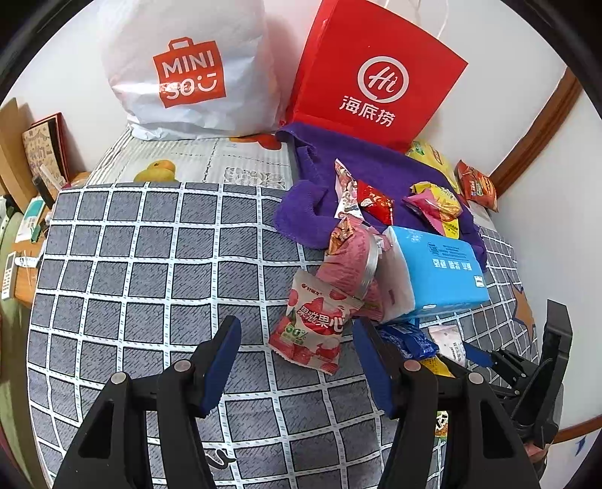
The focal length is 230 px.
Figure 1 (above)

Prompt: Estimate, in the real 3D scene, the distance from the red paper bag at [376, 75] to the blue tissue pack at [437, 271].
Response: About 29.1 cm.

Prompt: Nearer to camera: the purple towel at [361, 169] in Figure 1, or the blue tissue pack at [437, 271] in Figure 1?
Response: The blue tissue pack.

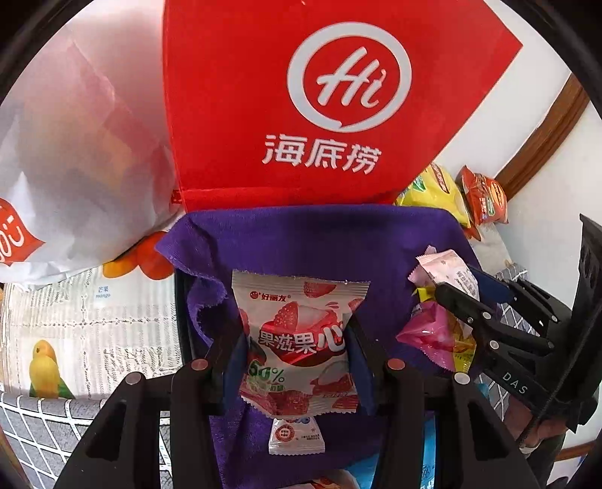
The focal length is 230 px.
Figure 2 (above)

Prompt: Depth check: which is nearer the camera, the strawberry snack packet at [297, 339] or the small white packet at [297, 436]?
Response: The strawberry snack packet.

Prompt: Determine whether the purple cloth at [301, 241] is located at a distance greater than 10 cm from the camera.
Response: Yes.

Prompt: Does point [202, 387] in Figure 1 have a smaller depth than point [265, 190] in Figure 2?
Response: Yes.

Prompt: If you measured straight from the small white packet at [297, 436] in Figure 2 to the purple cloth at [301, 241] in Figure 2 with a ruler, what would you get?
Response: About 16.6 cm.

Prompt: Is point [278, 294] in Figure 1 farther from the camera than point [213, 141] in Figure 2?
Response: Yes.

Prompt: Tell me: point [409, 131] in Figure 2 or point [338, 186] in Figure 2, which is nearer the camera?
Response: Point [409, 131] in Figure 2.

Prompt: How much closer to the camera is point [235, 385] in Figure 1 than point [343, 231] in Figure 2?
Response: 7.9 cm.

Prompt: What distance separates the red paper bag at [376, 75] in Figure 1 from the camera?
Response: About 24.6 cm.

